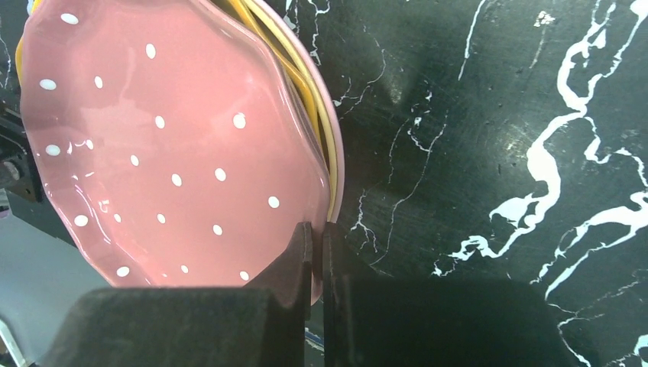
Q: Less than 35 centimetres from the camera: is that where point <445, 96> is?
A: yes
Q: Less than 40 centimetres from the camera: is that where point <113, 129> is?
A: yes
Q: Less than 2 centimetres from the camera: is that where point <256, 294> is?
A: no
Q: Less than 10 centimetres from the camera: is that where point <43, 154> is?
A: no
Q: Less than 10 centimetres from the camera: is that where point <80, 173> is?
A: no
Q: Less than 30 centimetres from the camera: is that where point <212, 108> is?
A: yes
